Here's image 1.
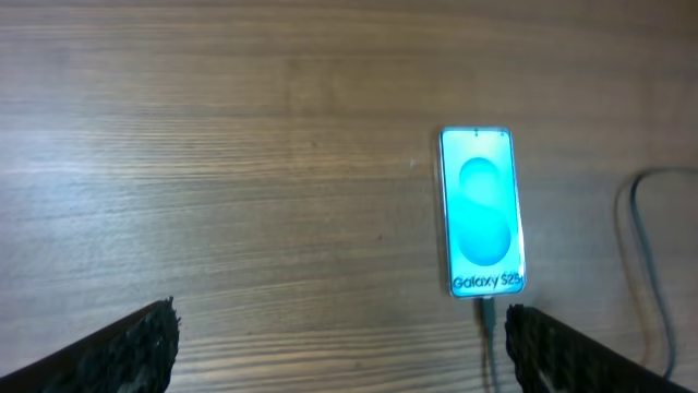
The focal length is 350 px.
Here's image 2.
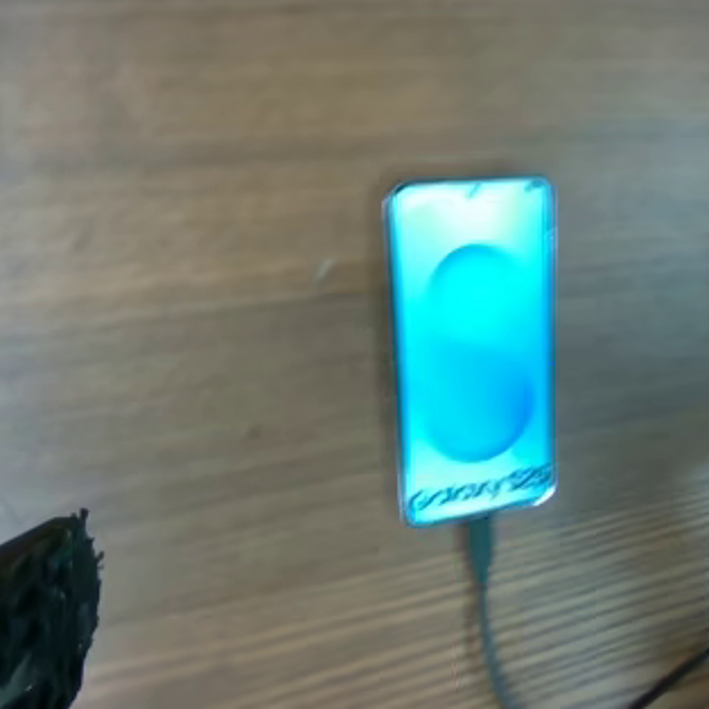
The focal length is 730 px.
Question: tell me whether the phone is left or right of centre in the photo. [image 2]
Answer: right

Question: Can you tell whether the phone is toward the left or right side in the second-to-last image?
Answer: right

